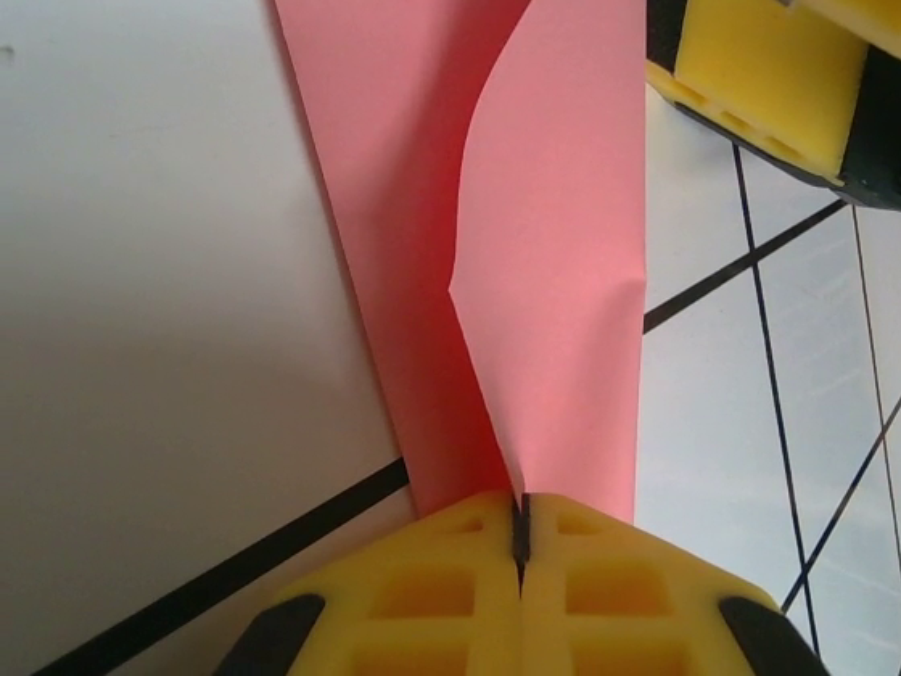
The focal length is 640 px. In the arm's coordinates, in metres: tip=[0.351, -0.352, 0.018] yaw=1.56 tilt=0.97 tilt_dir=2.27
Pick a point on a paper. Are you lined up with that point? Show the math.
Paper: pixel (403, 0)
Where the gripper would land if lowered straight down: (483, 516)
Error right in the image ≈ -0.022 m
Error up in the image ≈ 0.073 m
Image right, in the arm's axes = (cos(yaw), sin(yaw)) = (cos(1.56), sin(1.56)) = (0.011, 1.000)
Image up, in the arm's axes = (-sin(yaw), cos(yaw)) = (-1.000, 0.011)
Move = error right × image right + error up × image up = -0.022 × (0.011, 1.000) + 0.073 × (-1.000, 0.011) = (-0.073, -0.021) m
Goal = tip + move = (0.351, -0.352) + (-0.073, -0.021) = (0.278, -0.373) m
Distance to move = √((-0.073)² + (-0.021)²) = 0.076 m
Lined up (within 0.02 m)? 0.076 ≥ 0.02, so no
